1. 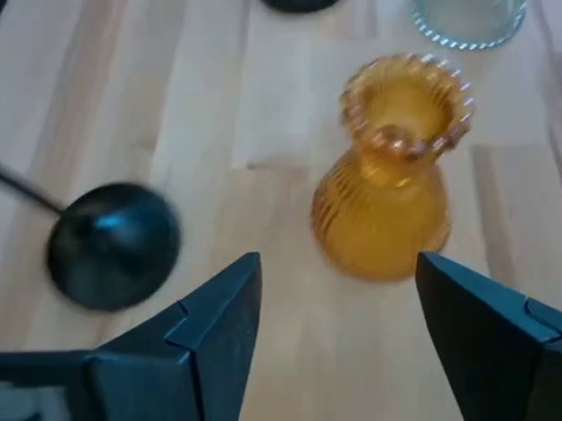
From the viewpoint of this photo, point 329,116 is 21.8 cm away.
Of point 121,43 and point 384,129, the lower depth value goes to point 384,129.
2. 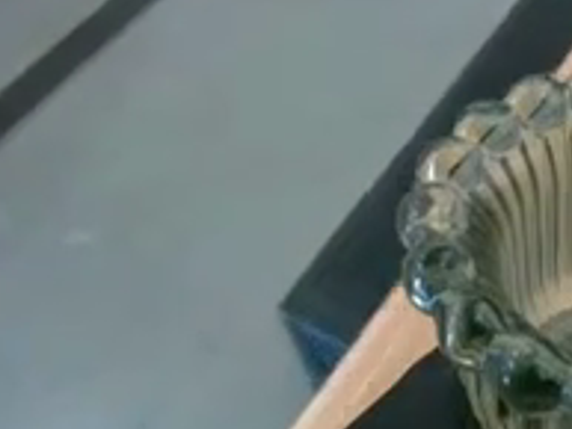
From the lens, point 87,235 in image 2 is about 151.2 cm away.
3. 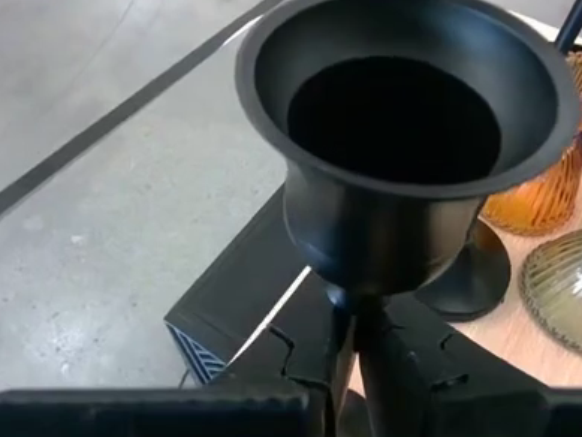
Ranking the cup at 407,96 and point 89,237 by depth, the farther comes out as point 89,237.
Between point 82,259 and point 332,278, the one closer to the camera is point 332,278.
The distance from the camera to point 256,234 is 85.3 cm.
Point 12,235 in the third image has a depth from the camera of 143.5 cm.
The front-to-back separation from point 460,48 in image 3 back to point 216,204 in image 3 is 143.5 cm.
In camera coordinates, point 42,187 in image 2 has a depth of 158.5 cm.
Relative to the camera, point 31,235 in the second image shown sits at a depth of 153.4 cm.
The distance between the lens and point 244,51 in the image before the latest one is 167.2 cm.
